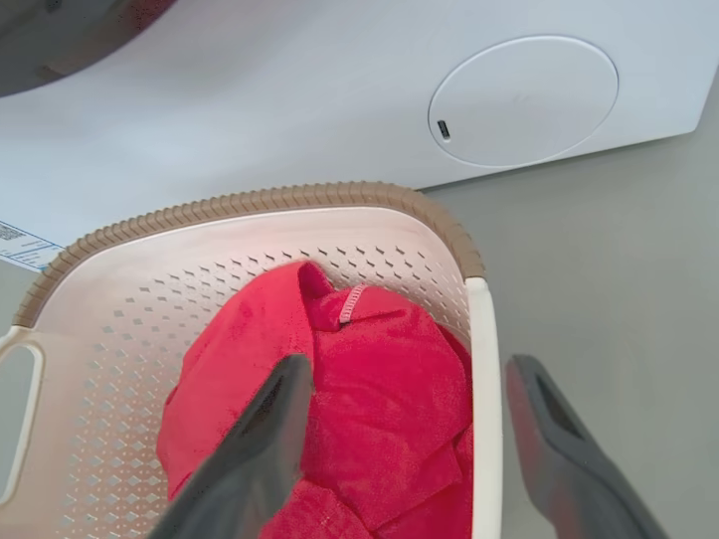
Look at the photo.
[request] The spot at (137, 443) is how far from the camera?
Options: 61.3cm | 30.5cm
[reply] 30.5cm
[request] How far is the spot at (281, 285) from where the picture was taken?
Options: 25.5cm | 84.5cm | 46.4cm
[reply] 25.5cm
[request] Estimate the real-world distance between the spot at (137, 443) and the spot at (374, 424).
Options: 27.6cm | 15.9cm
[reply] 15.9cm
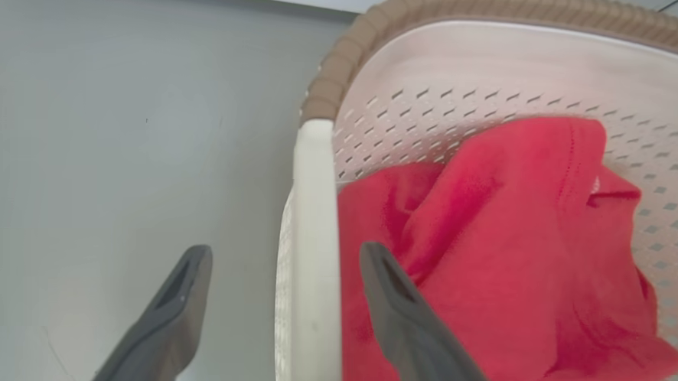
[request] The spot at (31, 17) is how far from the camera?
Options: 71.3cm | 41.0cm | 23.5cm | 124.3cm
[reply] 23.5cm
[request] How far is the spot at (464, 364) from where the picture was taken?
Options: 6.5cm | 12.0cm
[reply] 6.5cm
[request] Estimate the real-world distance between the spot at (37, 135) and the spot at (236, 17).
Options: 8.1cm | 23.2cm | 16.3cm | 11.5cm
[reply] 16.3cm
